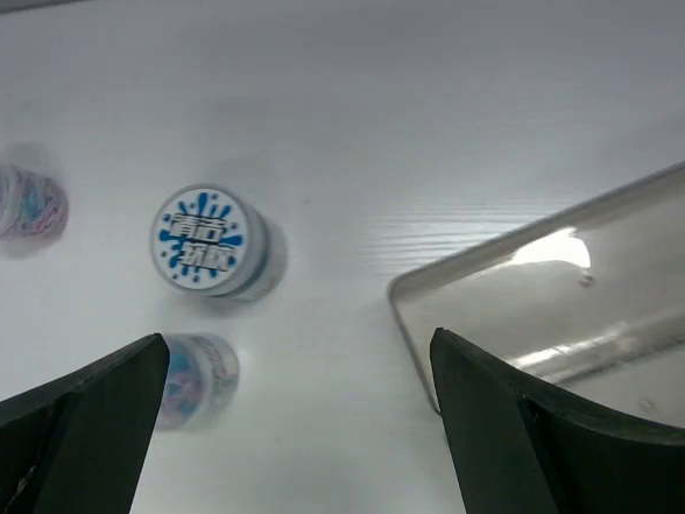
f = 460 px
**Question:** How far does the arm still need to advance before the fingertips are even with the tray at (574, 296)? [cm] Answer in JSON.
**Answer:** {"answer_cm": 9.3}

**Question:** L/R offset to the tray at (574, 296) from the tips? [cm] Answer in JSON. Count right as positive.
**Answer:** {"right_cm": 16.6}

